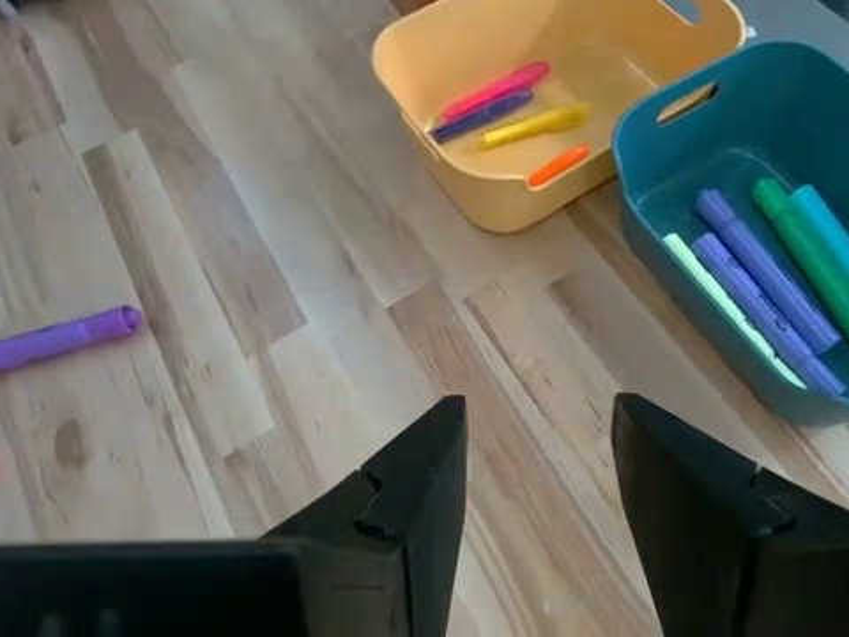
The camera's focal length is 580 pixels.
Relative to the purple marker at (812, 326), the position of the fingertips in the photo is lower.
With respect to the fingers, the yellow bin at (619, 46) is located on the right.
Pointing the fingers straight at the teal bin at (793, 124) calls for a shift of 181 mm to the right and 44 mm up.
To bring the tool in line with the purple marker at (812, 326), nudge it right.
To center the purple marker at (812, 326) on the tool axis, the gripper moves 170 mm to the right and 61 mm down.
